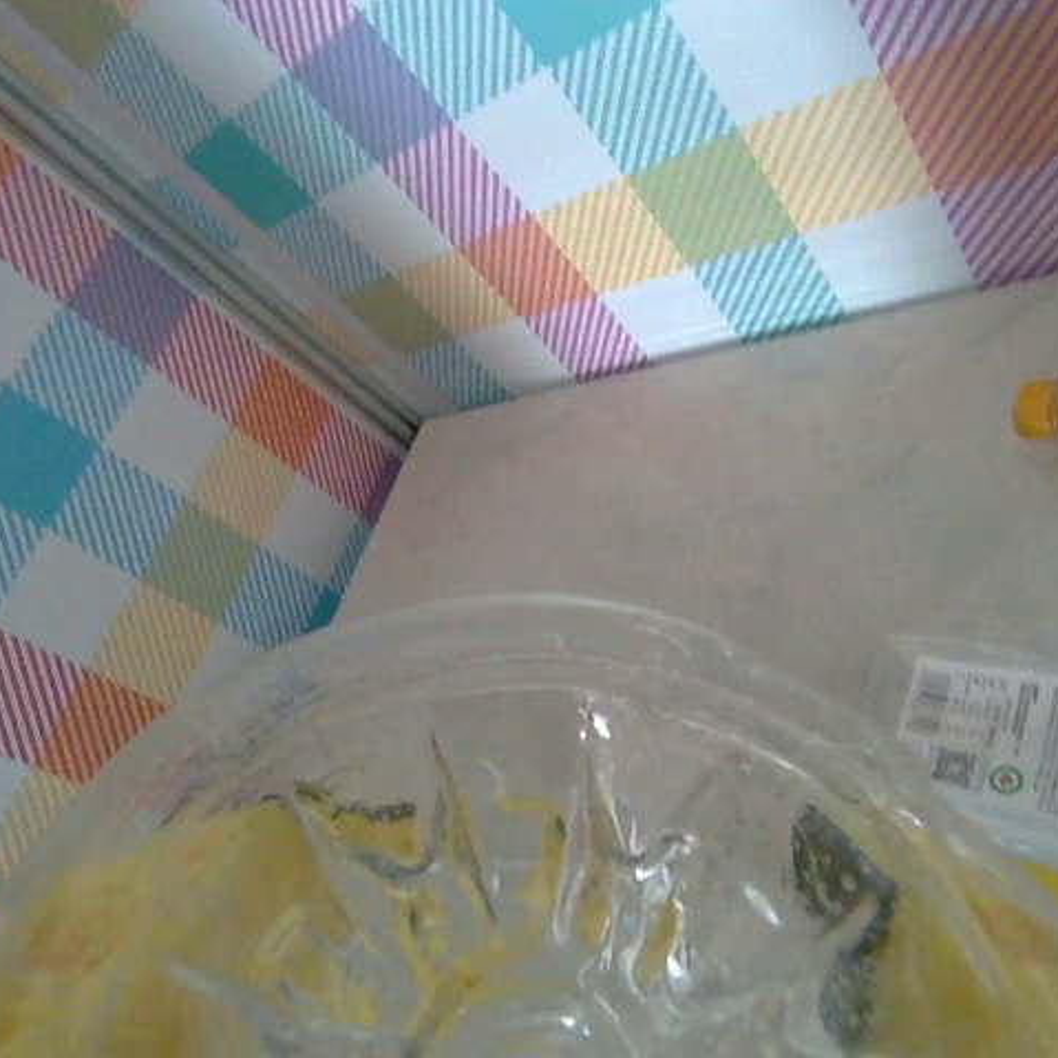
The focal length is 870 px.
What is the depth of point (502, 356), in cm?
81.3
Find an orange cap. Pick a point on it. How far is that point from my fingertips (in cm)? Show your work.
Where the fingertips would meet: pixel (544, 858), depth ≈ 9.3 cm
Orange cap: pixel (1043, 405), depth ≈ 43.2 cm
Forward = object depth − fingertip depth = 43.2 − 9.3 = 33.9 cm
Right of the fingertips ≈ 25.6 cm
Down from the fingertips ≈ -9.8 cm
Straight-line distance = √(forward² + right² + down²) = √(33.9² + 25.6² + (-9.8)²) = 43.6 cm
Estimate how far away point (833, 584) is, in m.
0.507
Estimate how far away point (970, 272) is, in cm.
55.2
